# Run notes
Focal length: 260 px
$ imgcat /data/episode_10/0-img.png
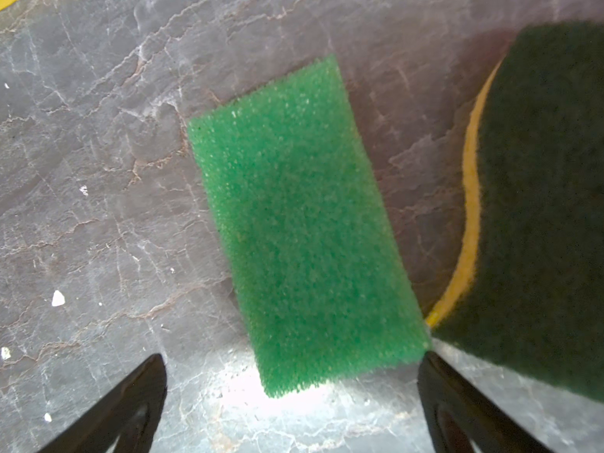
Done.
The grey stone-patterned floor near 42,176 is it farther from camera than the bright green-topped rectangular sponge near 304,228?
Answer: Yes.
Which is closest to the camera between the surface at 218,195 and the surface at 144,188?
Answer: The surface at 218,195, I think.
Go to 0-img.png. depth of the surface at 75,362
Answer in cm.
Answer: Estimated at 13.9 cm.
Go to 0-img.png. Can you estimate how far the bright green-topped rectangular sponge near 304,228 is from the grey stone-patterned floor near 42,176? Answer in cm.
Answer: Estimated: 15.7 cm.
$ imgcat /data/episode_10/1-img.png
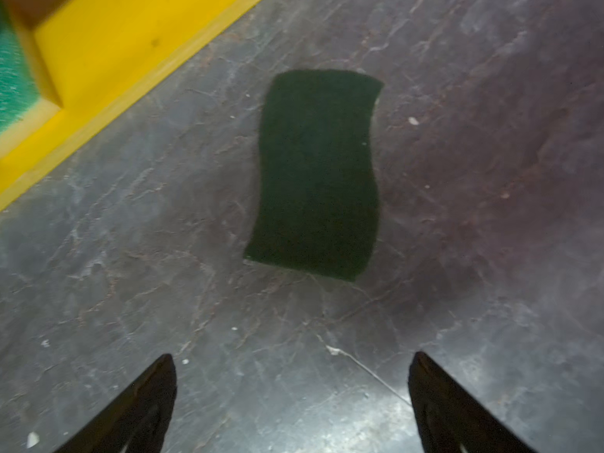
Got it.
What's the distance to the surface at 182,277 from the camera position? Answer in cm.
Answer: Roughly 17.3 cm from the viewpoint.
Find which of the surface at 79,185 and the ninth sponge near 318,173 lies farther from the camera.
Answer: The surface at 79,185 sits farther back.
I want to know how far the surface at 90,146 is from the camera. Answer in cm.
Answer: Approximately 19.9 cm.
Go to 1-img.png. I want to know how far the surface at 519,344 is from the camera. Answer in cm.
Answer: Roughly 14.3 cm.
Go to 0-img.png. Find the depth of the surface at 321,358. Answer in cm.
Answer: Around 10.2 cm.
